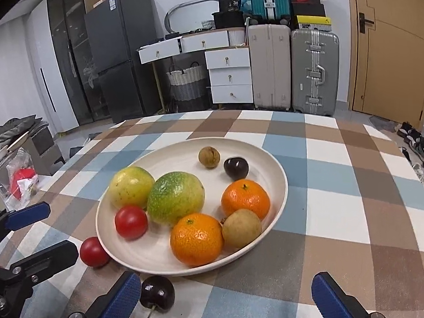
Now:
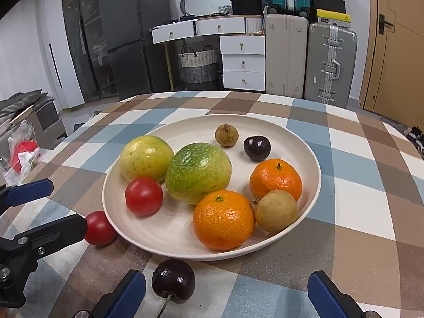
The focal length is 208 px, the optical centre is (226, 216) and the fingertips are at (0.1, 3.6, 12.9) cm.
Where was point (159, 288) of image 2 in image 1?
[145, 301]
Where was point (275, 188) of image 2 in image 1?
[240, 208]
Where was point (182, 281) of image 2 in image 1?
[163, 294]
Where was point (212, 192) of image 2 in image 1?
[185, 216]
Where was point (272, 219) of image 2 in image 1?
[235, 237]
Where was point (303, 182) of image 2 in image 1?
[272, 198]
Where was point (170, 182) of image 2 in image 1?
[150, 209]
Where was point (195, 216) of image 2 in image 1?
[171, 238]
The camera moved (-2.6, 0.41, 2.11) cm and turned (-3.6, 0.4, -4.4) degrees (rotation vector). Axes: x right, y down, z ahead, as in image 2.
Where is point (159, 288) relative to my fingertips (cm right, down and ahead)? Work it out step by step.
Match in image 1: (145, 301)
Lens distortion: too large to triangulate
Estimated depth ≈ 13.1 cm
Right of the camera ≈ -4.6 cm
Down from the camera ≈ 5.0 cm
From the fingertips = (right, down, depth) - fingertips = (-4.6, 5.0, 13.1) - (0.1, 3.6, 12.9) = (-4.7, 1.4, 0.2) cm
Between the fingers? maybe
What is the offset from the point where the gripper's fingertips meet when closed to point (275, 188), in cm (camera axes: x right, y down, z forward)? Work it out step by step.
Match in image 1: (240, 208)
Lens distortion: small
With the camera's turn undone = (240, 208) rotated by (3.6, -0.4, 4.4) degrees = (240, 196)
Shift in x = 240 - 275 = -35 px
Pixels from centre = 240 - 226 = 14 px
Depth = (focal length · move right - pixels from centre · move ahead) / shift = (208 · (-2.6) - 14 · 2.11) / (-35) = (-540.8 - 29.54) / (-35) = -570.34 / (-35) = 16.3 cm
Right of the camera = (x - centre x) · depth / focal length = (275 - 226) · 16.3 / 208 = 3.8 cm
Down from the camera = (y - centre y) · depth / focal length = (188 - 216) · 16.3 / 208 = -2.2 cm
From the fingertips = (right, down, depth) - fingertips = (3.8, -2.2, 16.3) - (0.1, 3.6, 12.9) = (3.7, -5.8, 3.4) cm
Between the fingers? no
